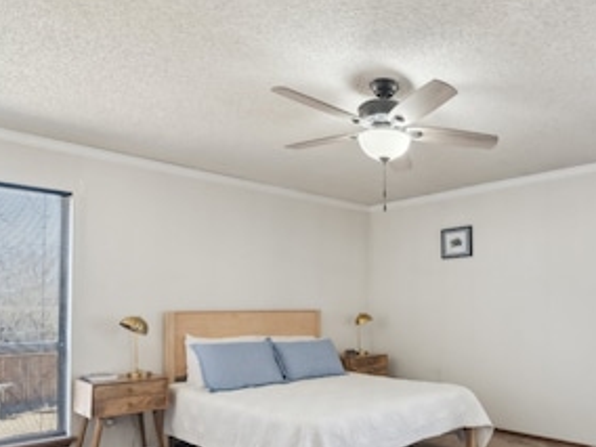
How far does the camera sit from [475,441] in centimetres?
365

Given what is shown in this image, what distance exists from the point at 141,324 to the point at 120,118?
1.50 metres

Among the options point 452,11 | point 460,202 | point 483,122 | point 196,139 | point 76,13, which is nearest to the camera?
point 452,11

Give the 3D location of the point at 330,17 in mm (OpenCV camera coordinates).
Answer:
(175, -832, 2363)

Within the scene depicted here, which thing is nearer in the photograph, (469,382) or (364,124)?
(364,124)

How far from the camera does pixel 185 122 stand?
386cm

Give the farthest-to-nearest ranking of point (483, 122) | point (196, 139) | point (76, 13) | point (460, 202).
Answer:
point (460, 202), point (196, 139), point (483, 122), point (76, 13)

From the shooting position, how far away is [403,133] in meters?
2.79

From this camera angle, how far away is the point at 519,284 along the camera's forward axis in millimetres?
4457

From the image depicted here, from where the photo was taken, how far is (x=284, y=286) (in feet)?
18.0

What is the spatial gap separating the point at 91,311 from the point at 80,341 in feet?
0.76

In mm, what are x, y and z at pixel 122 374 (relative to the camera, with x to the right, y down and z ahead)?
(-1270, 1196, 4373)

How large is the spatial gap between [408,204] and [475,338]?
5.59 ft

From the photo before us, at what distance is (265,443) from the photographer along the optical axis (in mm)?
3189

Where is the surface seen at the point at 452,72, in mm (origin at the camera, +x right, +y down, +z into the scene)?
(803, -760, 2683)

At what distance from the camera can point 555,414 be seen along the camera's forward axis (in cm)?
399

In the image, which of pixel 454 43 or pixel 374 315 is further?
pixel 374 315

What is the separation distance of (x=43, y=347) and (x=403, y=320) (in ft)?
10.5

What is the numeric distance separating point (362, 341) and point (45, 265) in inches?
120

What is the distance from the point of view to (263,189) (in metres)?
5.45

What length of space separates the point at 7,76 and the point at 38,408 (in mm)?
2286

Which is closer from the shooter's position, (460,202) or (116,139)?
(116,139)

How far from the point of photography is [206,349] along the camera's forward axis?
14.2ft
